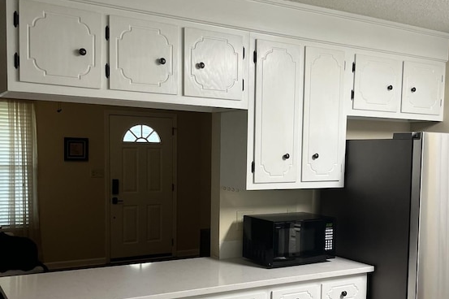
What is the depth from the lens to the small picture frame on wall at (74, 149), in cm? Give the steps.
Edge pixels: (63, 149), (89, 149)
Real size across the line of sight ≈ 30.8 cm
Size in the image = 89 - 63 = 26 px
Focal length ≈ 530 px
Distance = focal length · real size / size in the image = 530 · 30.8 / 26 = 627.8 cm
